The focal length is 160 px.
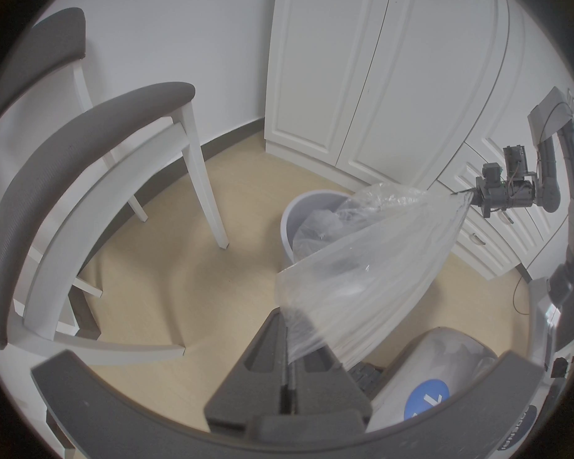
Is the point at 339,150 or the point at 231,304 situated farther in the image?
the point at 339,150

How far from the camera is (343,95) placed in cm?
46.0

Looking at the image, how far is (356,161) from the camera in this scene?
2.055ft

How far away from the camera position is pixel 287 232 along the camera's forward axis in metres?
0.287

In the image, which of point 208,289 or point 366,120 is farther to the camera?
point 366,120

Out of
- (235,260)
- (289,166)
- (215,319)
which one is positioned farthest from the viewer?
(289,166)

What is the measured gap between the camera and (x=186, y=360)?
300mm

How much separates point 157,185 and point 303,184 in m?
0.659

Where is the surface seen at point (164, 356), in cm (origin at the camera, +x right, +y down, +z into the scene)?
(-25.2, 26.1, 22.5)

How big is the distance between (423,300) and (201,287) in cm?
77.5

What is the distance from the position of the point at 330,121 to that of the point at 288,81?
0.808 feet

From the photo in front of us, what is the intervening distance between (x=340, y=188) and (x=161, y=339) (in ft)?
2.961

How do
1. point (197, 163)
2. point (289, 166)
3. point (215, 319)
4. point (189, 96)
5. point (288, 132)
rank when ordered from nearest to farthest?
point (189, 96) < point (197, 163) < point (215, 319) < point (288, 132) < point (289, 166)

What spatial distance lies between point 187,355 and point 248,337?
17.2 cm

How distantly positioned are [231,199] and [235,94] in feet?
1.910

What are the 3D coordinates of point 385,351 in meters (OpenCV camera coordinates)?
(0.296, 0.369, 0.367)

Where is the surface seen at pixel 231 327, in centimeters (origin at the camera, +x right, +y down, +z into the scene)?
(-14.7, 25.9, 37.4)

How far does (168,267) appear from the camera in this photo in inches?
17.11

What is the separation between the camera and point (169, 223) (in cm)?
52.3

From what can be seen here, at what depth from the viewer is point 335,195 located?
0.357 m

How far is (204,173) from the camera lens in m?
0.283

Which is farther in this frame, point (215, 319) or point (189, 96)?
point (215, 319)

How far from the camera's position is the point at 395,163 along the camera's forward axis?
1.754 ft
